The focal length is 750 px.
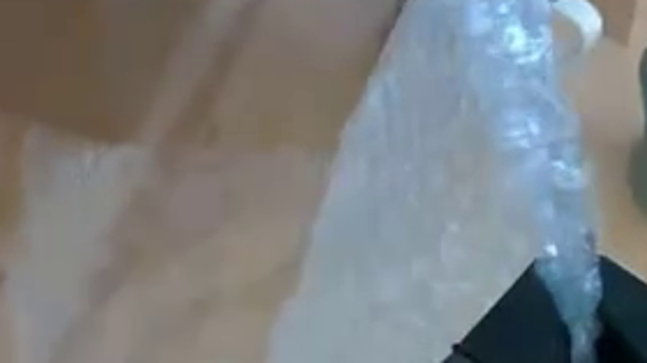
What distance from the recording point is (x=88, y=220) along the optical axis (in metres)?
0.380

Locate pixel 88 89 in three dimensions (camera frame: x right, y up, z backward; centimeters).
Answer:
(-9.8, 4.0, -34.8)

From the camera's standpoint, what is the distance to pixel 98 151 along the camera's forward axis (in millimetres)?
393

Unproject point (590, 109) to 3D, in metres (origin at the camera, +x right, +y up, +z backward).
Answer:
(0.165, 0.045, -0.444)

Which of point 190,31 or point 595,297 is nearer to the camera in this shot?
point 595,297

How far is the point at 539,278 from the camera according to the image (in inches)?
3.72

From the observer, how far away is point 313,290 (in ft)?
1.240

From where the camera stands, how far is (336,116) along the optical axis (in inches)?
16.43

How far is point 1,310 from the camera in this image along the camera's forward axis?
361 millimetres

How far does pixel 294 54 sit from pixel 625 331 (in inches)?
14.38

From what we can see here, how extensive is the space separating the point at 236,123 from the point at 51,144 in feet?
0.281

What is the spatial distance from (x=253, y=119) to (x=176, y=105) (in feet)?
0.125

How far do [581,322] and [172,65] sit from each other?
1.163ft

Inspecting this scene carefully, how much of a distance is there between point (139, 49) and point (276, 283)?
0.412ft

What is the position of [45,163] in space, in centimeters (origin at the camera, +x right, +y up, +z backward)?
(-12.8, 0.9, -38.7)

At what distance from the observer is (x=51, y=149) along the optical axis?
1.279ft

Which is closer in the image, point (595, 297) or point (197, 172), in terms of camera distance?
point (595, 297)

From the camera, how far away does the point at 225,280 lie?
37.8 cm

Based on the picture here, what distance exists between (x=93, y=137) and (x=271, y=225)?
95mm

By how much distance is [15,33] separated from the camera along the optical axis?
32.0cm
